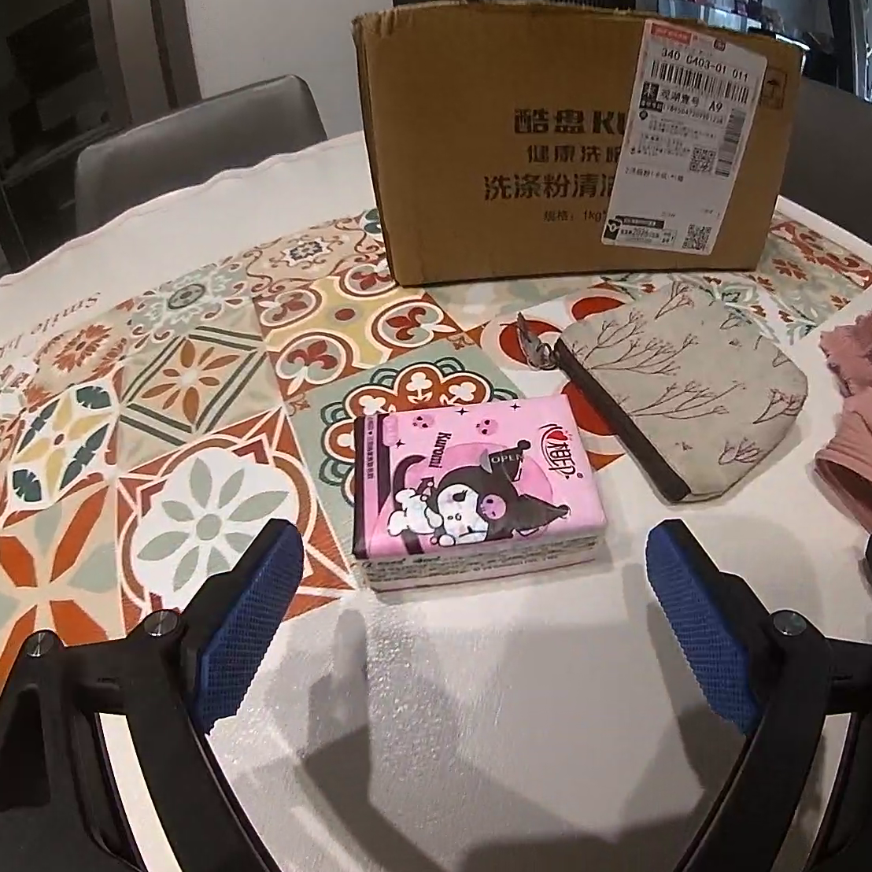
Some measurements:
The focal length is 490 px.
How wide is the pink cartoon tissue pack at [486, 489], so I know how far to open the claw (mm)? 69 mm
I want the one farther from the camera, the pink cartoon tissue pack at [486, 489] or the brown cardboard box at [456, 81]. the brown cardboard box
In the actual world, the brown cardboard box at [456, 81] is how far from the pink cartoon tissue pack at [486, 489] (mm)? 173 mm
